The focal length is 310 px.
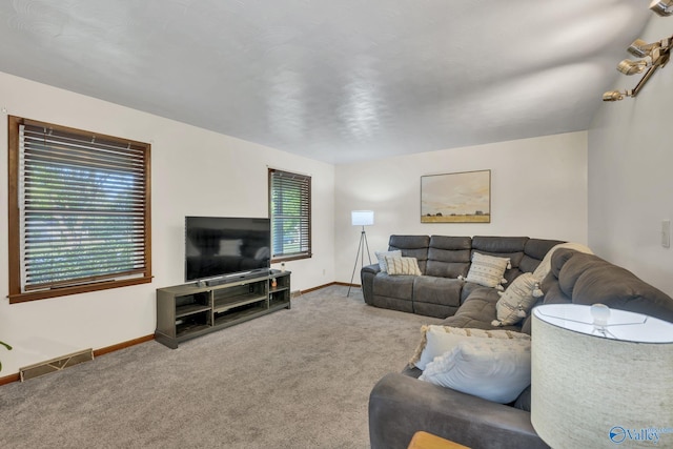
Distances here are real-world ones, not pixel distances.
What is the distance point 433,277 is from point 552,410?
3906 mm

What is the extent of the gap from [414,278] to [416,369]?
9.02ft

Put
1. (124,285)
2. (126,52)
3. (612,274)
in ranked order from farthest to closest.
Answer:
(124,285), (126,52), (612,274)

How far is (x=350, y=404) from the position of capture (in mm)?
2129

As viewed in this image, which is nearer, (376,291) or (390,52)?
(390,52)

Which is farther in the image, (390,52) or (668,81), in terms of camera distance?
(390,52)

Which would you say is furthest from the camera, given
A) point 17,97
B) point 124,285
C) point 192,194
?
point 192,194

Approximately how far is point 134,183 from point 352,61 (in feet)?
8.30

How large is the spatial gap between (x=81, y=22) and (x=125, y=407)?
2.45 m

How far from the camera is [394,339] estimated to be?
10.7 feet

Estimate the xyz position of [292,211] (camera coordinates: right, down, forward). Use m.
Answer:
(-0.74, -0.21, 5.18)

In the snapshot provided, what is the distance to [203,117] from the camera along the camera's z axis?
337 cm

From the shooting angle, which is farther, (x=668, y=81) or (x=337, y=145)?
(x=337, y=145)

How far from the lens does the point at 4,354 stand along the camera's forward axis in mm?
2402

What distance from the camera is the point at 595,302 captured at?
1121 mm

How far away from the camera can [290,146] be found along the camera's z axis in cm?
466

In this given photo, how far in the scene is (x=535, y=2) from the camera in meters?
1.62

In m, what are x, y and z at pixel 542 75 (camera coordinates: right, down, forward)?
(1.63, -1.18, 2.42)

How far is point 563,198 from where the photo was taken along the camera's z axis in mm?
4156

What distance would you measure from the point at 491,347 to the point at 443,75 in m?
2.09

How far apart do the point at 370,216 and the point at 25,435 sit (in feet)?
14.3

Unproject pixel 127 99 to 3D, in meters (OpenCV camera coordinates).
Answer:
(-1.98, -1.18, 2.89)

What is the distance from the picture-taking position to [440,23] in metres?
1.80
